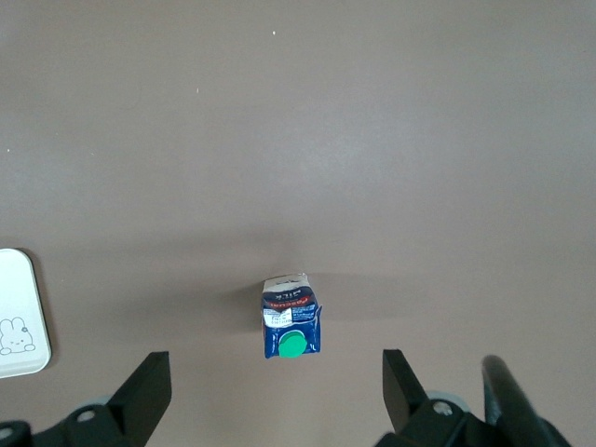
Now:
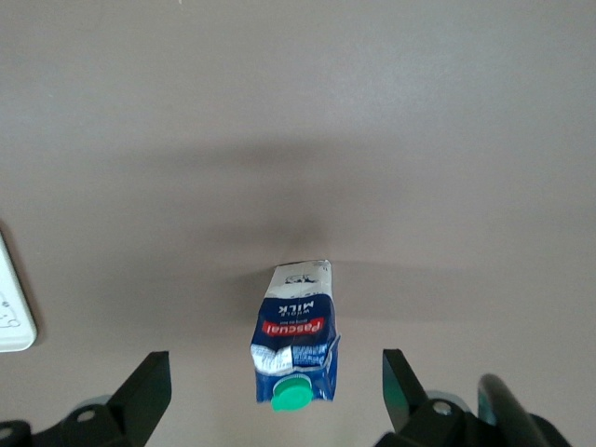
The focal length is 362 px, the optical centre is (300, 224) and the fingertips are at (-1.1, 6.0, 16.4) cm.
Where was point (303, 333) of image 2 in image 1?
[296, 305]
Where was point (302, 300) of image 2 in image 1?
[291, 291]
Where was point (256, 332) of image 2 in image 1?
[263, 305]
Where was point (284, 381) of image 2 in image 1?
[286, 334]
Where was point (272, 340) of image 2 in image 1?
[276, 309]
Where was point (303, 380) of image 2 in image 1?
[299, 333]
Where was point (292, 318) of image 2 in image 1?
[286, 299]
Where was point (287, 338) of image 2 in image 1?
[286, 306]
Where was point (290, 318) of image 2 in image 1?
[284, 300]
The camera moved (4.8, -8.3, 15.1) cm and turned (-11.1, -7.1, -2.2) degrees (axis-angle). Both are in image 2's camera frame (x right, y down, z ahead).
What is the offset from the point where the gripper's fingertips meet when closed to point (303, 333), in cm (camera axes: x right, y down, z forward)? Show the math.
In image 1: (296, 305)
Lens distortion: small
With the camera's turn undone = (296, 305) rotated by (11.1, 7.1, 2.2) degrees = (339, 234)
Disparity in y = 234 - 333 = -99 px
Pixels from centre = 234 - 224 = 10 px
Depth = (focal length * move down - pixels from centre * move ahead) / disparity = (362 * (-8.3) - 10 * 15.1) / (-99) = (-3004.6 - 151) / (-99) = -3155.6 / (-99) = 31.9 cm
Right of the camera = (x - centre x) * depth / focal length = (303 - 300) * 31.9 / 362 = 0.3 cm
Down from the camera = (y - centre y) * depth / focal length = (333 - 224) * 31.9 / 362 = 9.6 cm
From the fingertips = (right, down, depth) - fingertips = (0.3, 9.6, 31.9) - (-1.1, 6.0, 16.4) = (1.4, 3.6, 15.5) cm
Would the fingertips close on that exact spot? no
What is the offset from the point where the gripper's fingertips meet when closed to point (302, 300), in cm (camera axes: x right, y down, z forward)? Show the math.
In image 1: (291, 291)
Lens distortion: small
With the camera's turn undone = (291, 291) rotated by (11.1, 7.1, 2.2) degrees = (335, 221)
Disparity in y = 221 - 300 = -79 px
Pixels from centre = 221 - 224 = -3 px
Depth = (focal length * move down - pixels from centre * move ahead) / disparity = (362 * (-8.3) - (-3) * 15.1) / (-79) = (-3004.6 - (-45.3)) / (-79) = -2959.3 / (-79) = 37.5 cm
Right of the camera = (x - centre x) * depth / focal length = (302 - 300) * 37.5 / 362 = 0.2 cm
Down from the camera = (y - centre y) * depth / focal length = (300 - 224) * 37.5 / 362 = 7.9 cm
From the fingertips = (right, down, depth) - fingertips = (0.2, 7.9, 37.5) - (-1.1, 6.0, 16.4) = (1.3, 1.9, 21.1) cm
Would the fingertips close on that exact spot? no
